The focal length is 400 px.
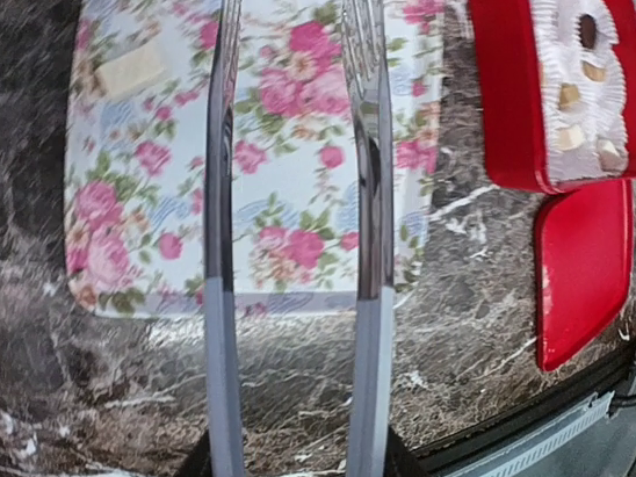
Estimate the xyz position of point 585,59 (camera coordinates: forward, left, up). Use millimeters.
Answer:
(281, -246, 159)

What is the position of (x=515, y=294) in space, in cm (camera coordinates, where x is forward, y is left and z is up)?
(32.3, -17.6, -4.9)

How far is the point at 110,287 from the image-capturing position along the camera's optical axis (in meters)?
0.204

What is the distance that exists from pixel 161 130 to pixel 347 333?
17.6cm

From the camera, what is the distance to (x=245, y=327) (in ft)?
0.790

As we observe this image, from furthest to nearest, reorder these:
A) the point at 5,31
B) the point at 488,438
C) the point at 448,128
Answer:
the point at 488,438
the point at 448,128
the point at 5,31

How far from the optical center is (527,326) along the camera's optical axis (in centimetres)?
34.0

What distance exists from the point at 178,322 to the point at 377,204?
18.7 centimetres

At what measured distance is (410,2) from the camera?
230 millimetres

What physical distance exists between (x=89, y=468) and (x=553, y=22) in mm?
496

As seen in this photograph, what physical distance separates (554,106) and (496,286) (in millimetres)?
155

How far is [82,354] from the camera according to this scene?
0.207 metres

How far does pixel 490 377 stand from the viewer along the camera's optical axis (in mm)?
336

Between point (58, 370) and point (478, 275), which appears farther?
point (478, 275)

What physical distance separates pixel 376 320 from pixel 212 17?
0.643 ft

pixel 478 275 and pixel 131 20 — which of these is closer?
pixel 131 20

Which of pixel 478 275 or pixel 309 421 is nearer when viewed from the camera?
pixel 309 421

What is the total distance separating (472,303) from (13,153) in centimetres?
33.7

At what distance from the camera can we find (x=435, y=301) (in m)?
0.289

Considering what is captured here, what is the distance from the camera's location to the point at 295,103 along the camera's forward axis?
219mm

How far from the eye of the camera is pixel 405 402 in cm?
30.2

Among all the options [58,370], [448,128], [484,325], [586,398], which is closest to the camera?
[58,370]

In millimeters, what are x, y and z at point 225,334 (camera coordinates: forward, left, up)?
(67, 16, -17)
